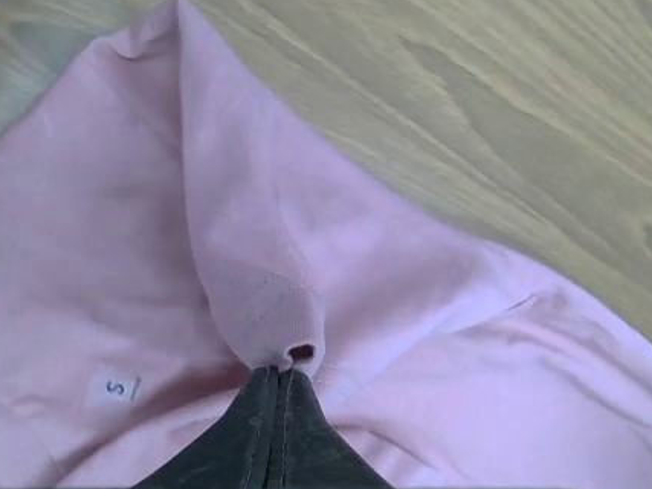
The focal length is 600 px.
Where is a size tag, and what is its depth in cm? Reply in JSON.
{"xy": [112, 388], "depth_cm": 24.8}
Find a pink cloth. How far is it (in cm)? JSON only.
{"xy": [159, 233], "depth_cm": 24.3}
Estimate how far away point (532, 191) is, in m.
0.310
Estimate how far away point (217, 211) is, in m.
0.212
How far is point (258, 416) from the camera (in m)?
0.110
